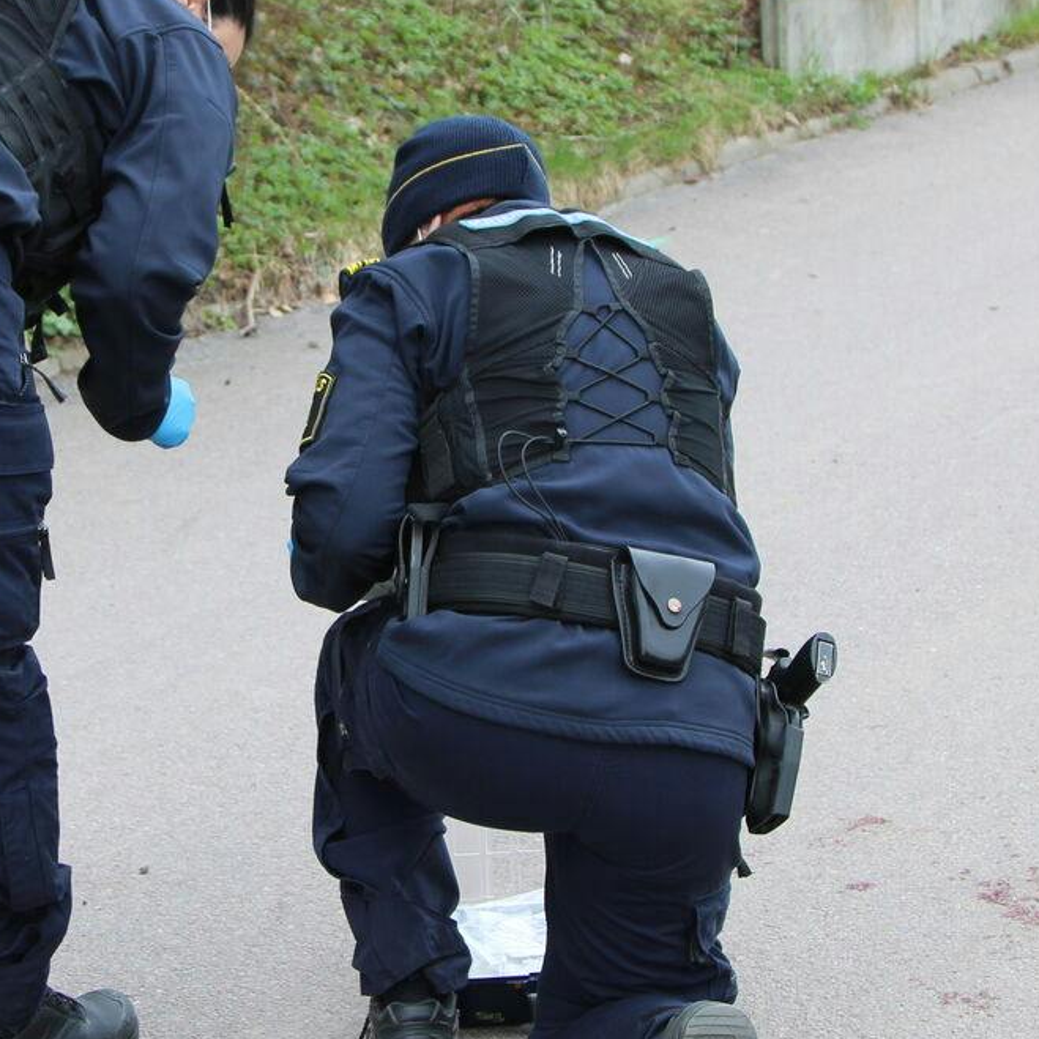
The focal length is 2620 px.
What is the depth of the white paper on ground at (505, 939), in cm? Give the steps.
Opposite edges: (457, 931), (546, 931)
Physical size: about 14.4 cm
Apparent size = 546 - 457 = 89 px
Distance from the camera = focal length * physical size / apparent size = 2620 * 14.4 / 89 = 423.9 cm
